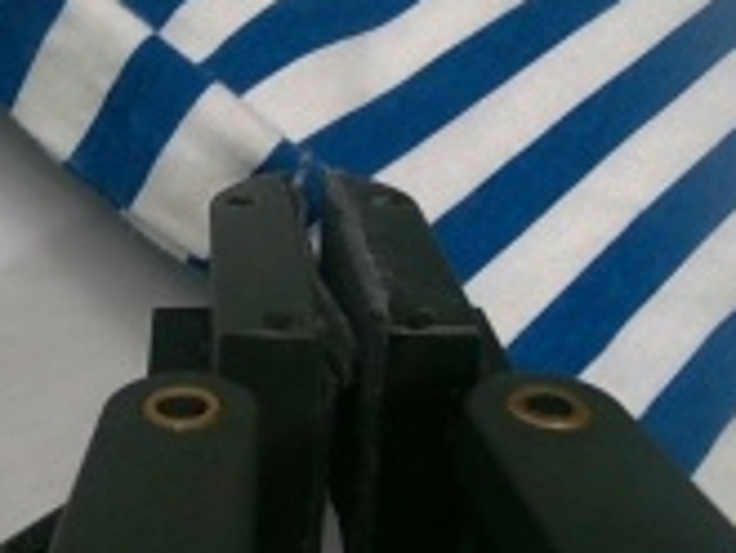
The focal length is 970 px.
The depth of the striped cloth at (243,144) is 110 millimeters.
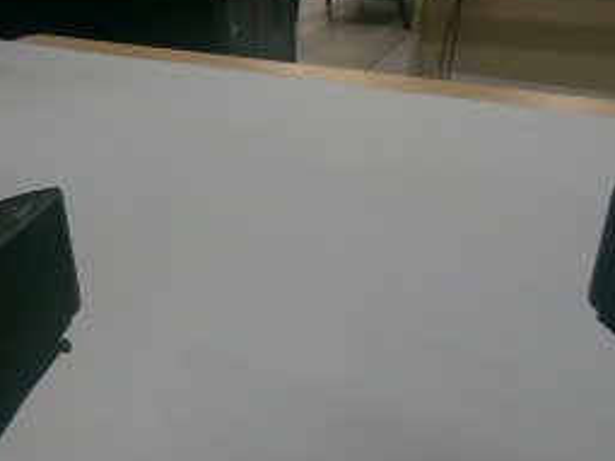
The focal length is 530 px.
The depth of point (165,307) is 251 millimeters.
